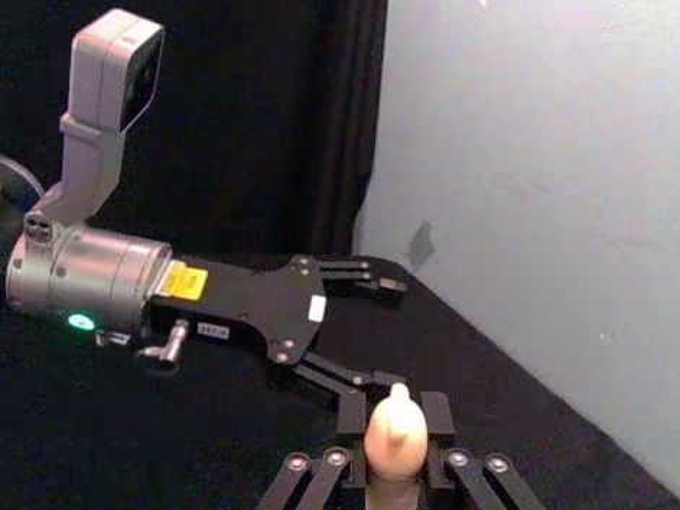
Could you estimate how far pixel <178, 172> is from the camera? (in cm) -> 91.0 cm
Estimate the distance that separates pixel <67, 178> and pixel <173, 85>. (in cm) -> 63.3 cm
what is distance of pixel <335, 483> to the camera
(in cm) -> 12.5 cm
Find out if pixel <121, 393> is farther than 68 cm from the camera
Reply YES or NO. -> NO
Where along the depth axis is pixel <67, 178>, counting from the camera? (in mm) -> 281 mm
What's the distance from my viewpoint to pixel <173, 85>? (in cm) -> 86.3 cm
